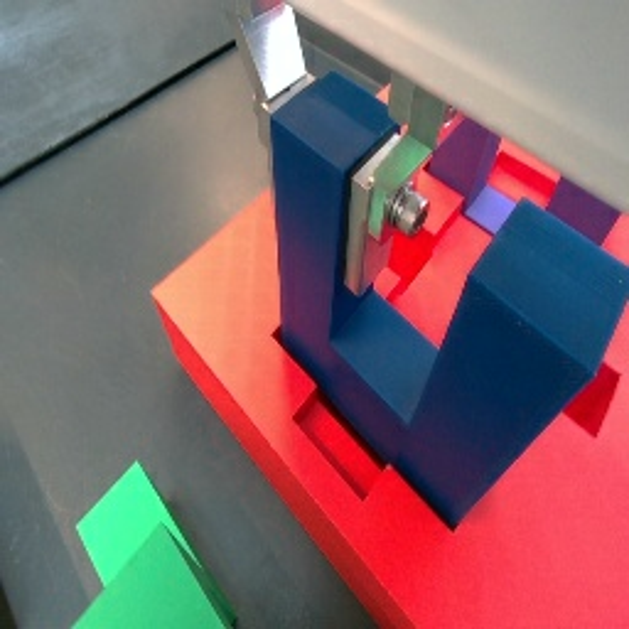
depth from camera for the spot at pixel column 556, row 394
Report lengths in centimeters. roughly 9.2 cm
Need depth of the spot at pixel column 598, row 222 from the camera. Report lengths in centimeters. roughly 20.6 cm
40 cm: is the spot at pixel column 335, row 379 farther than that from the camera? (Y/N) N
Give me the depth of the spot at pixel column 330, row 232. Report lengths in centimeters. roughly 12.9 cm
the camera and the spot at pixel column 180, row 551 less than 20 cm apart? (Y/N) Y
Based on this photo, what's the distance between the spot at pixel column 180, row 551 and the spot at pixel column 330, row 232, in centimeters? roughly 8.6 cm
